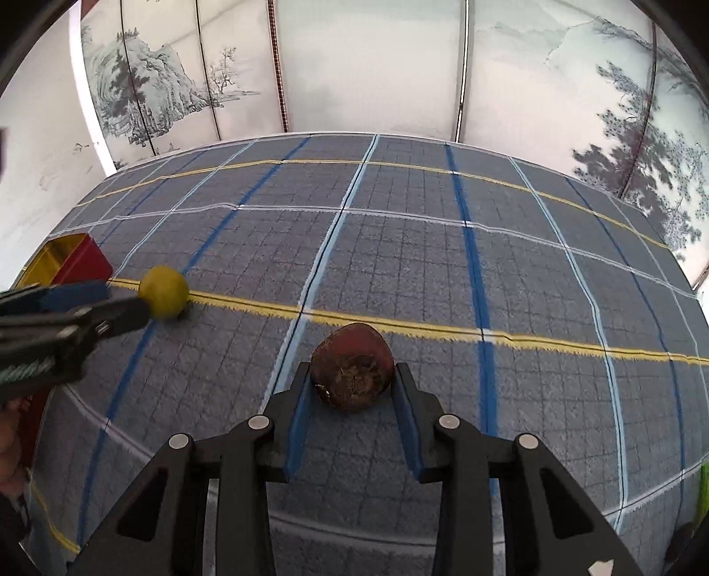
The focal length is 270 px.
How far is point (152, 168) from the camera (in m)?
0.395
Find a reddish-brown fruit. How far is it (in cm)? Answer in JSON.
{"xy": [352, 368], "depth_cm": 10.2}
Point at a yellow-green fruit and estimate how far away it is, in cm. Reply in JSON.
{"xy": [164, 291], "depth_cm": 13.5}
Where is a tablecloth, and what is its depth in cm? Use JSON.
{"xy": [443, 275], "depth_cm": 16.9}
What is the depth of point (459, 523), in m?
0.039
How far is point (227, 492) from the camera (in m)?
0.047
